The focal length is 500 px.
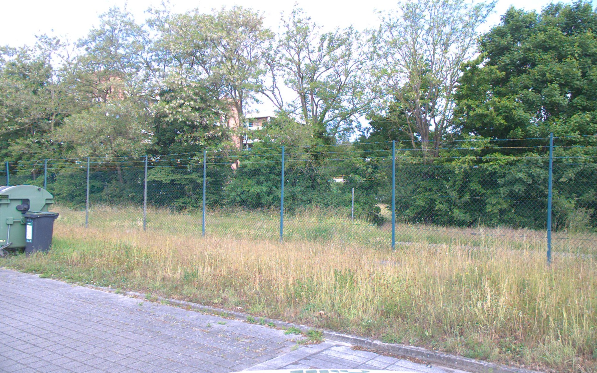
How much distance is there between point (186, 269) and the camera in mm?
7798

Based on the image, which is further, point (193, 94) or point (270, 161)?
point (193, 94)

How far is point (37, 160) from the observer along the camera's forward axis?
144ft

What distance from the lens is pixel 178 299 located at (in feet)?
21.6

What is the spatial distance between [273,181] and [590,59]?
52.7 ft

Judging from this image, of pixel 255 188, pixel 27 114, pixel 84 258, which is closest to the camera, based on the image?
pixel 84 258

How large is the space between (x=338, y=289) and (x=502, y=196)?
52.0 feet

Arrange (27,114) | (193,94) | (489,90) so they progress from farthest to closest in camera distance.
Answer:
(27,114) > (193,94) > (489,90)

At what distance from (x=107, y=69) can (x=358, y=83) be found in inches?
748

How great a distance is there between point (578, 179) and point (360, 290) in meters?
17.7

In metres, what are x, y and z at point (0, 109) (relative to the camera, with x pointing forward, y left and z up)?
(40.32, 24.31, 5.64)

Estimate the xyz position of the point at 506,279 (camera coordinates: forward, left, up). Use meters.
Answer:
(5.76, -2.32, -1.05)

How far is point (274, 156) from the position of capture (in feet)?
91.0

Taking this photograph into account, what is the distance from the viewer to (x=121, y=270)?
324 inches

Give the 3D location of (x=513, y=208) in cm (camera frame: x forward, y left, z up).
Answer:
(2044, -853, -96)

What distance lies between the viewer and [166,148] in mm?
33461

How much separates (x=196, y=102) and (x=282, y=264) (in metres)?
23.3

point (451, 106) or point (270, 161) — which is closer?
point (451, 106)

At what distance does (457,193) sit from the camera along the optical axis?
2156 centimetres

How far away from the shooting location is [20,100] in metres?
40.1

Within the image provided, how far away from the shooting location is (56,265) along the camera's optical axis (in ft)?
29.1

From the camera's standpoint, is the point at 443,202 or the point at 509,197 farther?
the point at 443,202

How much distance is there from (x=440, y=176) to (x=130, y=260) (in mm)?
18307
